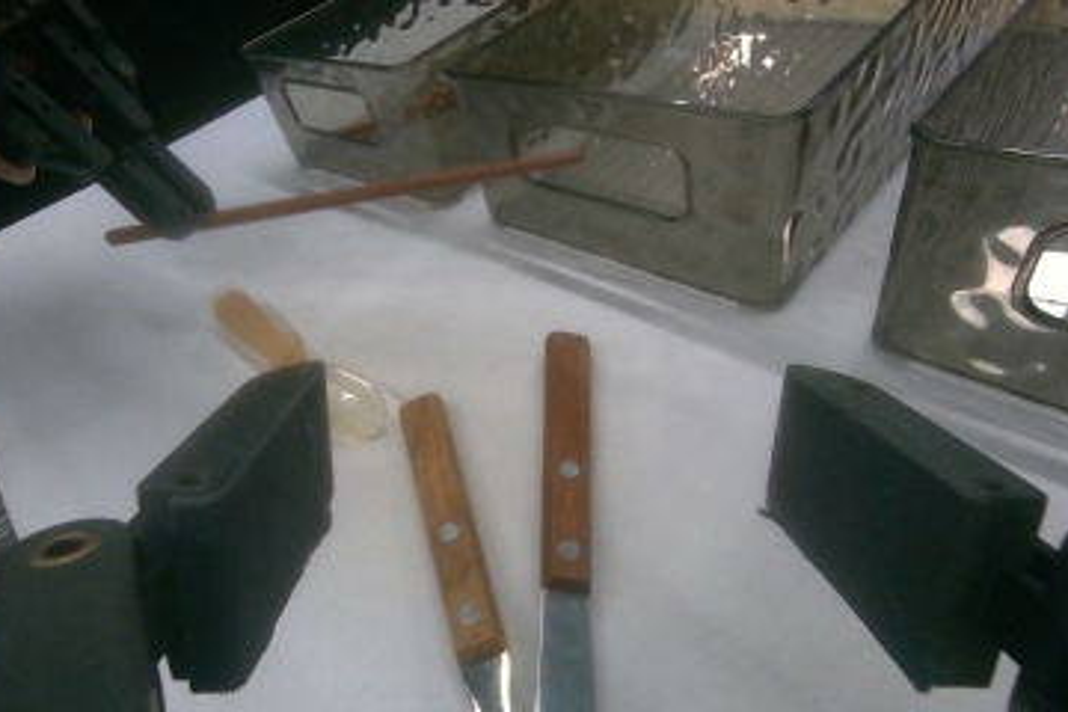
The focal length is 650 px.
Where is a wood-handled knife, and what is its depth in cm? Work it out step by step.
Position in the image: (473, 615)
Edges: (434, 561), (480, 549)
Apparent size = sqrt((480 - 434)**2 + (561 - 549)**2) = 48 px
Physical size ~ 1.3 cm
Distance from the camera = focal length * physical size / apparent size = 650 * 1.3 / 48 = 17.6 cm
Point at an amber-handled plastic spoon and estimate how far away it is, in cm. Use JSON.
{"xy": [253, 324], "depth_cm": 29.9}
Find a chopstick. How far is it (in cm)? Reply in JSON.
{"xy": [235, 215], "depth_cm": 29.4}
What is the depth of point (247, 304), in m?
0.313
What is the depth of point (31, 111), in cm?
23.9
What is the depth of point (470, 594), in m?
0.172
